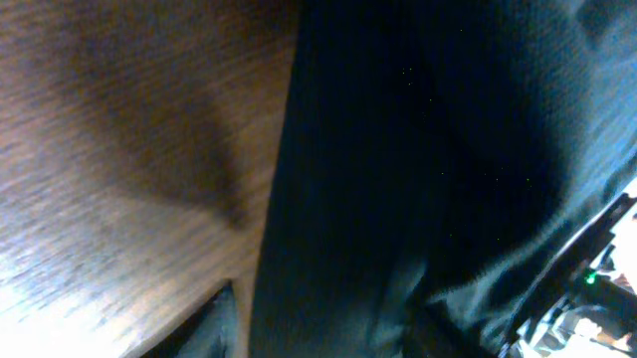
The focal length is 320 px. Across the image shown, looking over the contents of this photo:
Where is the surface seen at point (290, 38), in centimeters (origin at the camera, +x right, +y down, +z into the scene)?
(-0.8, -4.0, 9.0)

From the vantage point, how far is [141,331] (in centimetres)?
10.2

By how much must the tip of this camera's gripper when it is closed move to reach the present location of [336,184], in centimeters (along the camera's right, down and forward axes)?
(0.7, -3.2, 2.1)

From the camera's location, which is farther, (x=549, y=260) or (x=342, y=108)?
(x=549, y=260)

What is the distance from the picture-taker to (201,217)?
0.320ft

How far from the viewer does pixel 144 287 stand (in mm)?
96

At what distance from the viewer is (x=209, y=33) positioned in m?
0.08

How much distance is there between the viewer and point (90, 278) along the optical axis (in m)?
0.09

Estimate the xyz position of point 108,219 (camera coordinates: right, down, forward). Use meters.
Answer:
(-0.054, 0.010, 0.083)

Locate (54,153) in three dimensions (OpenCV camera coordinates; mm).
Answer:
(-59, -6, 70)

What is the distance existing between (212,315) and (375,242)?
0.249 feet

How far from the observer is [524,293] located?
37.8 cm

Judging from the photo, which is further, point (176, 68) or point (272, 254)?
point (272, 254)

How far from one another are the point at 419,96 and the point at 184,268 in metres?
0.10

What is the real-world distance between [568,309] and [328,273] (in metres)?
0.46

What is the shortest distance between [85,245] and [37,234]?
0.01 m

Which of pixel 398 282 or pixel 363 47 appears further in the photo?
pixel 398 282

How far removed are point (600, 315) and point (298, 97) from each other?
0.51 metres

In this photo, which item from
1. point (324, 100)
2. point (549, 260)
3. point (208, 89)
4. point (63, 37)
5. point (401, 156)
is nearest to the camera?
point (63, 37)

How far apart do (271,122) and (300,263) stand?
0.05 metres

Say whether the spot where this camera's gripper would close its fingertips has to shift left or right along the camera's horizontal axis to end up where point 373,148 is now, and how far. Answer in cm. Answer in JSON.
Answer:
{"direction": "right", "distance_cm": 2.1}

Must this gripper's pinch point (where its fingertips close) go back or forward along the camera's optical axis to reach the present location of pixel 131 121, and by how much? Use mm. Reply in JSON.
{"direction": "back", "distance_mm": 19}

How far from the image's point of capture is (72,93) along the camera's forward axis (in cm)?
6.8

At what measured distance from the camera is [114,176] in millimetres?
79

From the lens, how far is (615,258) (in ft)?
1.51

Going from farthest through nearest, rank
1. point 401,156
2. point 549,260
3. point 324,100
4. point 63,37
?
point 549,260, point 401,156, point 324,100, point 63,37

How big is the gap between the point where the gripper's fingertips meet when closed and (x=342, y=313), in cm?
4.4
